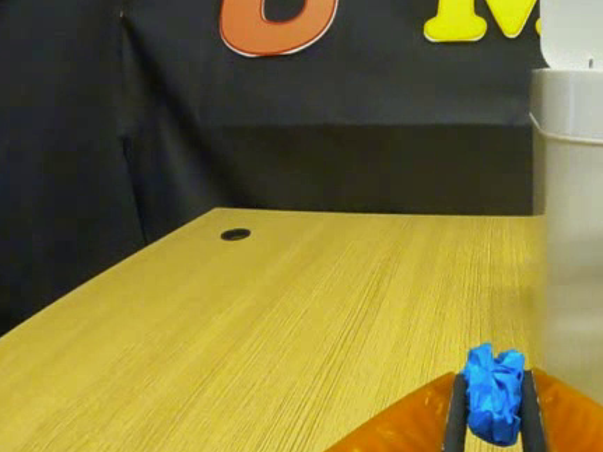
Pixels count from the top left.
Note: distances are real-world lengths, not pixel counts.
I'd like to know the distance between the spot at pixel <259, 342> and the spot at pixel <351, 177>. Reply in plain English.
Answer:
I get 42.2 centimetres.
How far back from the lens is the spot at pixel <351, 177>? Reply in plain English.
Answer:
78.0 centimetres.
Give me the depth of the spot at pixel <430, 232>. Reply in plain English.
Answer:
About 66.0 centimetres.
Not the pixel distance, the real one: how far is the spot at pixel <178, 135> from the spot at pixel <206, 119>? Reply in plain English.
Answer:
Close to 8.9 centimetres.
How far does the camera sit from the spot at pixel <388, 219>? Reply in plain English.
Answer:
Approximately 74.2 centimetres.
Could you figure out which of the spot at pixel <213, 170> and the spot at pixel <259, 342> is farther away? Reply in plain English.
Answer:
Looks like the spot at pixel <213, 170>.
